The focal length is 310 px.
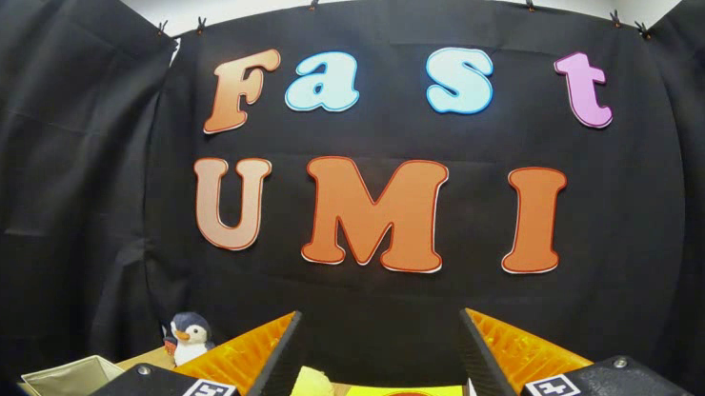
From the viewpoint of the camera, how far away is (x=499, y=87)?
0.77 m

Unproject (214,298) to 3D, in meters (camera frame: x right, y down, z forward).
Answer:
(-0.458, 0.378, 0.912)

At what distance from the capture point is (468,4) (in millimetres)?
849

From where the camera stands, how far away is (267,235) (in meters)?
0.88

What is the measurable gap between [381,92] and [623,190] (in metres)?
0.79

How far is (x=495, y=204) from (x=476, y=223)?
0.245 feet

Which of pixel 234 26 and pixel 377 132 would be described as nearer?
pixel 377 132

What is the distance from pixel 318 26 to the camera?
976 millimetres

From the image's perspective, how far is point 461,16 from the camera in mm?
844

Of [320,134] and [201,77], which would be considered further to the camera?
[201,77]

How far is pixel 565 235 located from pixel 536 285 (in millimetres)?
166

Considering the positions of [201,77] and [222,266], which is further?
[201,77]

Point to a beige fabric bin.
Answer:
[71, 380]

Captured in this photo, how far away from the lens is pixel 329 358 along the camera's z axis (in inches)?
30.09

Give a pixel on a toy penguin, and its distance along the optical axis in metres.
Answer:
[190, 335], 0.601 metres

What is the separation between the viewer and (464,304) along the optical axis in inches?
27.75

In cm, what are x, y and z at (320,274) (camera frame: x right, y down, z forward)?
(-8.8, 23.5, 81.3)

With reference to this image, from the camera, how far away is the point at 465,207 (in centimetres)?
74.5

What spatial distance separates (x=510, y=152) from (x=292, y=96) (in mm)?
678
